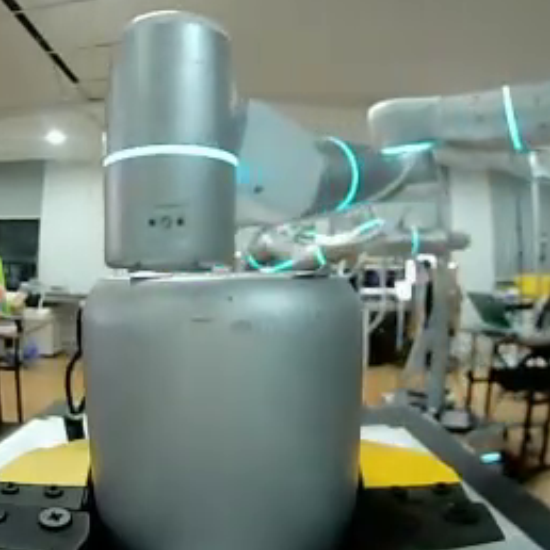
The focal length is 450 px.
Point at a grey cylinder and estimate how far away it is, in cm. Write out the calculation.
Location: (169, 111)
Edges: (107, 141), (235, 141)
Size in the image = 235 - 107 = 128 px
Real size ≈ 9.0 cm
Distance from the camera = focal length × real size / size in the image = 450 × 9.0 / 128 = 31.6 cm
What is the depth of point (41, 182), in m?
4.998
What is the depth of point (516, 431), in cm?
217.1
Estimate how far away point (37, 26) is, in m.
2.533
